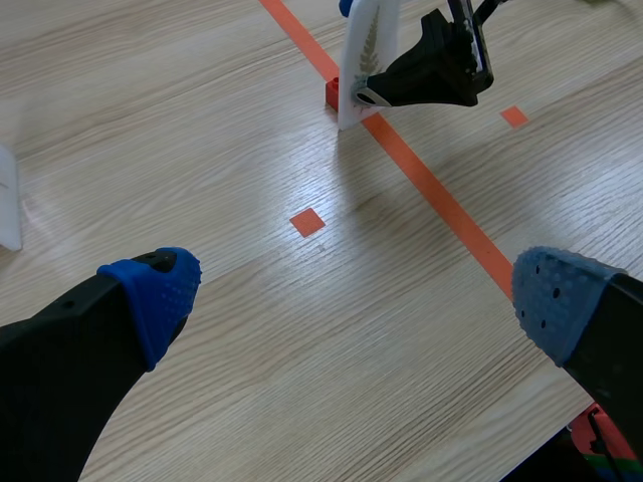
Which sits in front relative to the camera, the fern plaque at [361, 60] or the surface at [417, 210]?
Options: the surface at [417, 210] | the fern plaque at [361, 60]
the fern plaque at [361, 60]
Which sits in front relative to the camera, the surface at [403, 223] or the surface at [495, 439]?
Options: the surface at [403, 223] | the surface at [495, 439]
the surface at [495, 439]
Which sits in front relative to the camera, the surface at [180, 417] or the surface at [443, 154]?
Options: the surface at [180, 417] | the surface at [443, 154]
the surface at [180, 417]
